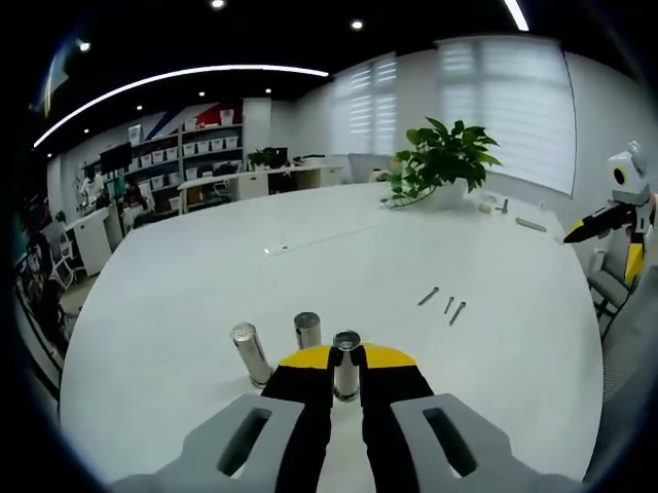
**Question:** Distance of pixel (257, 324) from the lens? Tell me briefly.
**Answer:** I'd estimate 0.23 m.

**Question:** Distance of pixel (408, 96) from the lens? Tell me briefly.
**Answer:** I'd estimate 2.26 m.

**Question:** Distance of pixel (357, 143) from the lens? Tell me briefly.
**Answer:** I'd estimate 3.28 m.

**Question:** Distance of pixel (180, 337) from the lens? Tell me briefly.
**Answer:** I'd estimate 0.19 m.

**Question:** Distance of pixel (405, 144) from the lens? Tell me briefly.
**Answer:** I'd estimate 2.57 m.

**Question:** Distance of pixel (438, 89) from the lens? Tell me briefly.
**Answer:** I'd estimate 1.90 m.

**Question:** Looking at this photo, what's the depth of pixel (294, 142)? Tell me briefly.
**Answer:** Close to 4.88 m.

